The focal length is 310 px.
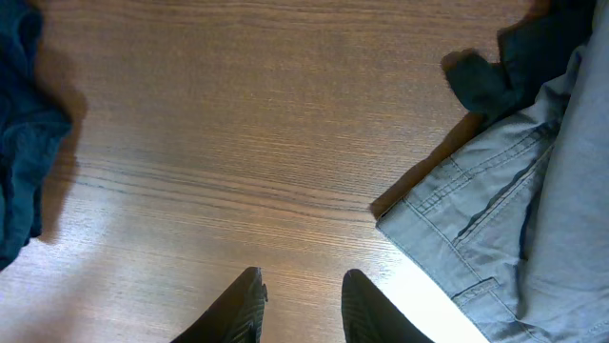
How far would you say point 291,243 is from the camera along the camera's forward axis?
1.037ft

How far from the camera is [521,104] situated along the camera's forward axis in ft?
0.792

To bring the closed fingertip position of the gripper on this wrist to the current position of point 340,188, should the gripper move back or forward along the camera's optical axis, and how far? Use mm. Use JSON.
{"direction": "forward", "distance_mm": 199}

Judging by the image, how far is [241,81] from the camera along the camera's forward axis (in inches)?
11.01

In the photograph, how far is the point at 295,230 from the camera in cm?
31.1

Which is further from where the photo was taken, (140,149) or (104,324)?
(104,324)

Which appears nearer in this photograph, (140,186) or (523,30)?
(523,30)

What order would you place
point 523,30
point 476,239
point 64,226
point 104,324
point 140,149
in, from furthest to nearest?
1. point 104,324
2. point 64,226
3. point 140,149
4. point 476,239
5. point 523,30

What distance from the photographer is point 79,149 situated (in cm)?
31.9

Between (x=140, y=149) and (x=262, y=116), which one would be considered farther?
(x=140, y=149)

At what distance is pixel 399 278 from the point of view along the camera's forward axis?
0.311 m

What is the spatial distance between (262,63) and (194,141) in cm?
10.0

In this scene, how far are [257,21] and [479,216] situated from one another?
258mm

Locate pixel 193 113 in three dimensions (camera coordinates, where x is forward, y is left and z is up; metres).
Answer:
(0.293, 0.103, 0.054)

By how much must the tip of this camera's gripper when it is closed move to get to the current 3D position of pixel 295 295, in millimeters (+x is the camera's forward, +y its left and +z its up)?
(238, 7, -100)

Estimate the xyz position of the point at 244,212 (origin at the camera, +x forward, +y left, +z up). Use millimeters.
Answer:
(314, 59, -43)

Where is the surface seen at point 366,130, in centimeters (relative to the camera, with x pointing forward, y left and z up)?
(27.7, -5.8, 3.6)

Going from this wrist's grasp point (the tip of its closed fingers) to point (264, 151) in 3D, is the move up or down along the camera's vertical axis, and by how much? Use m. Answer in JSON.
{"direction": "up", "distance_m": 0.053}

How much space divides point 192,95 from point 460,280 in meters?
0.308

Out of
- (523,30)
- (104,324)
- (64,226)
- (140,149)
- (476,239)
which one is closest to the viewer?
(523,30)

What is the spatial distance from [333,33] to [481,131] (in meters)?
0.148

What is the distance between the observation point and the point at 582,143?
0.217 meters

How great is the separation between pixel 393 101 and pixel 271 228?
0.552ft

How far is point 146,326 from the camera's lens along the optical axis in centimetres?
37.3

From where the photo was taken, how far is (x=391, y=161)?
281 millimetres

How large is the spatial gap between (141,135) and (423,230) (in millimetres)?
287

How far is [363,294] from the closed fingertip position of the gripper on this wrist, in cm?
2.6
